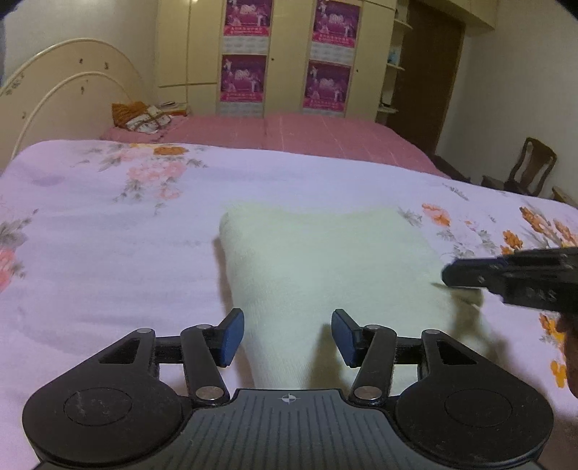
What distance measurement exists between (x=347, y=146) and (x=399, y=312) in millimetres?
1273

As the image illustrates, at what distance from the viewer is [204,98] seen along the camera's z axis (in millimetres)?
1995

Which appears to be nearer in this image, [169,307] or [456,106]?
[169,307]

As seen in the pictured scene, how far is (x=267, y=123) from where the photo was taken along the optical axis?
151.0 cm

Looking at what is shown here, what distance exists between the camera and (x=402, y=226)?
24.4 centimetres

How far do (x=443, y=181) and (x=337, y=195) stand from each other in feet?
0.876

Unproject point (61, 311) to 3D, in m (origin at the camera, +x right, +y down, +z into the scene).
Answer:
(-0.183, 0.049, 0.155)

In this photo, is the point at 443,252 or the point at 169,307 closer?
the point at 169,307

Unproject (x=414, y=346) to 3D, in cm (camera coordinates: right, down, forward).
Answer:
(4.7, 3.6, 8.9)

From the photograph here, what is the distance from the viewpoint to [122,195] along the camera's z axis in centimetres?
27.0

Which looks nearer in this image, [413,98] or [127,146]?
[127,146]

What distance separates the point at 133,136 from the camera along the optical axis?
119.0cm

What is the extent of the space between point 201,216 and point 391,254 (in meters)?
0.187

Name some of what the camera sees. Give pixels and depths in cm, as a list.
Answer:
- cream knitted garment (325, 260): 19.0 cm
- floral bedspread (108, 246): 21.4 cm
- pink bed (289, 134): 131.9 cm

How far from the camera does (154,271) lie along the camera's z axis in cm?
20.5

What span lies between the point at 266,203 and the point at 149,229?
0.130 metres

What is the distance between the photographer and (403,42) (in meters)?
2.081

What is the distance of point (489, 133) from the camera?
83.60 inches
